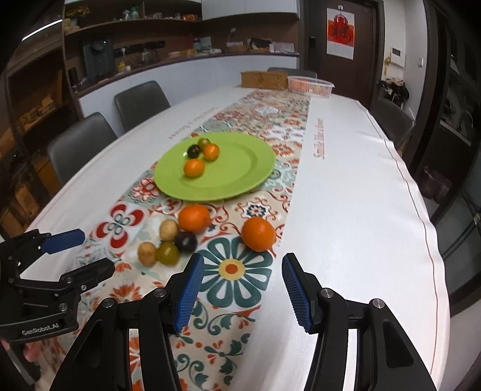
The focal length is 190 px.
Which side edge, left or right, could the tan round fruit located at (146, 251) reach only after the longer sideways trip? right
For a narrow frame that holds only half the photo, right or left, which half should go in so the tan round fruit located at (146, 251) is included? left
